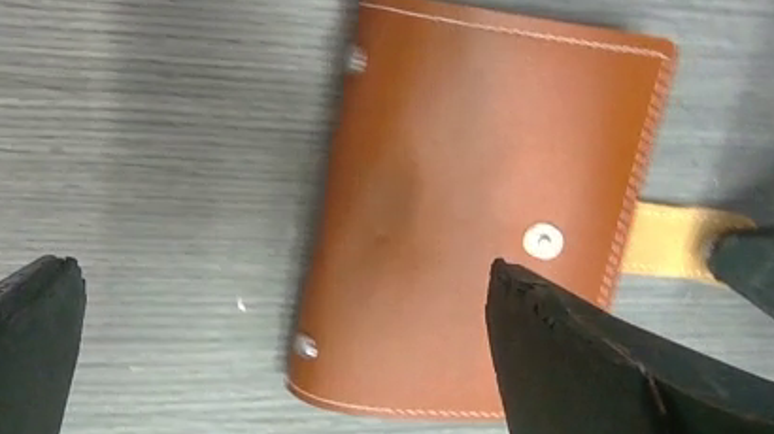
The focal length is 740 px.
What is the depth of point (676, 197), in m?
0.21
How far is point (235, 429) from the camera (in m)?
0.20
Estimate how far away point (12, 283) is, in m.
0.13
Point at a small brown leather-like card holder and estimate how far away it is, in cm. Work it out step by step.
Pixel: (493, 140)
Edges: (439, 417), (520, 17)
Apparent size = √((520 − 439)² + (417 − 17)²) = 408 px
True size ≈ 10.3 cm
Depth = focal length × true size / apparent size = 740 × 10.3 / 408 = 18.7 cm
